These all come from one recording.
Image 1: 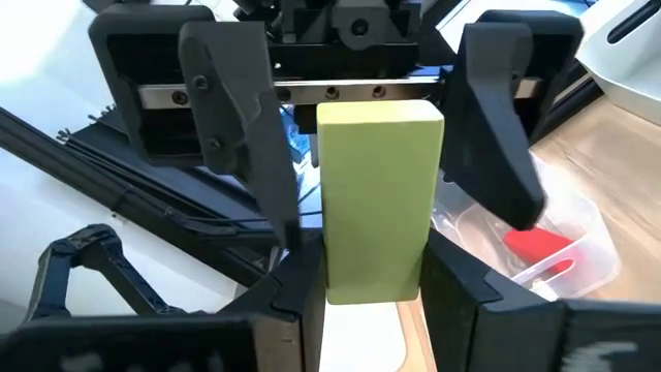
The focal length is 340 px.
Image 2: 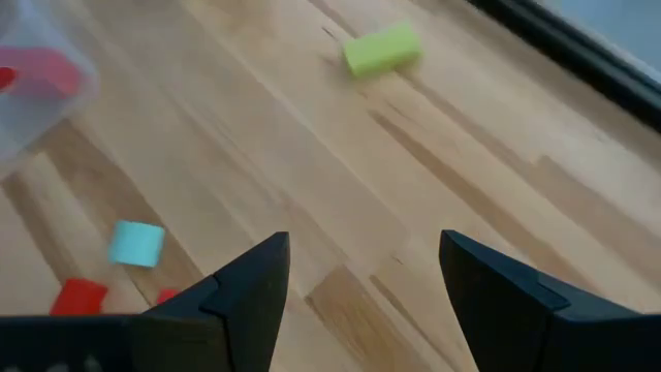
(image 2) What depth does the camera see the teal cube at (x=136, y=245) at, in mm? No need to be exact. 243 mm.
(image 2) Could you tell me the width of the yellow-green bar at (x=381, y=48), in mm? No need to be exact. 33 mm.
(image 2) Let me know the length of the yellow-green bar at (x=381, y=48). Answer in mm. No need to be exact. 64 mm.
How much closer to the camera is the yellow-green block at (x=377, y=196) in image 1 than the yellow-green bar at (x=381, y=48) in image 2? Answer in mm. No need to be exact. 185 mm.
